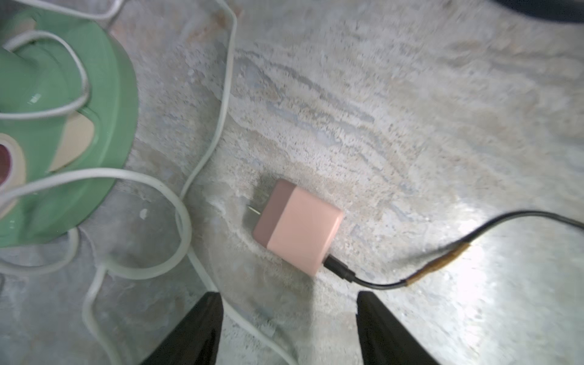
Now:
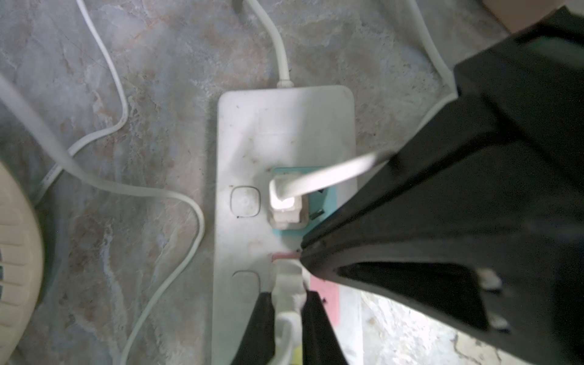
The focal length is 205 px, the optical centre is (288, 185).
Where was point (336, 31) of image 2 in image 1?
[172, 303]
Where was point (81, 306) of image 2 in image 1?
out of view
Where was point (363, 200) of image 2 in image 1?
moved
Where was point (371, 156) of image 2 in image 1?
moved
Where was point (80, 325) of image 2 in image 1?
out of view
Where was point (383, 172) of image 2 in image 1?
moved
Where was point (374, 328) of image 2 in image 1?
out of view
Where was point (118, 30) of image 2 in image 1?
out of view
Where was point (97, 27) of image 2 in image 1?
out of view
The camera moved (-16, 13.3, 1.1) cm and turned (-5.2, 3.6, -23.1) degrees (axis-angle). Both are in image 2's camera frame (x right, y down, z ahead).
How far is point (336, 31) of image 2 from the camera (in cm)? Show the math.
Same point in image 1: (172, 303)
Lens distortion: small, but non-square pixels can throw off triangulation
Estimated depth ≈ 14.8 cm
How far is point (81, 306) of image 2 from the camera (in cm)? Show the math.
Same point in image 1: out of view, so can't triangulate
Estimated depth ≈ 14.3 cm
